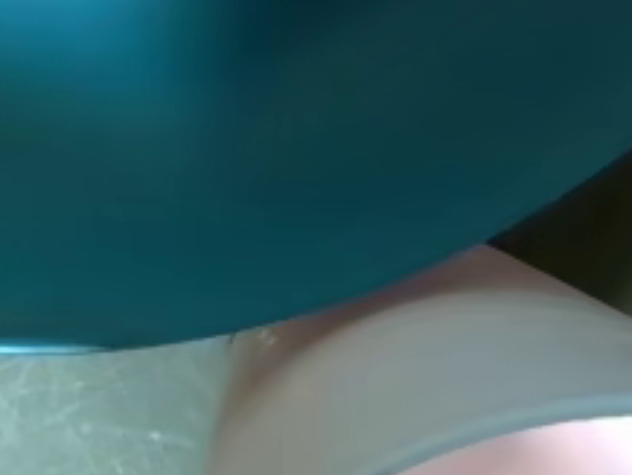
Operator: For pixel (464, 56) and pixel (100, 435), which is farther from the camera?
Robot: Pixel (100, 435).
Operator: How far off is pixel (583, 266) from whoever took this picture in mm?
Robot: Approximately 166 mm.
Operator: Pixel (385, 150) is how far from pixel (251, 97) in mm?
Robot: Approximately 27 mm.
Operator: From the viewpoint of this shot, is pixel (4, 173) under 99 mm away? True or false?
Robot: False.
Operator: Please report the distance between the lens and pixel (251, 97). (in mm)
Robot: Approximately 140 mm.
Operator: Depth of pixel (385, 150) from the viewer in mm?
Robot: Approximately 122 mm.
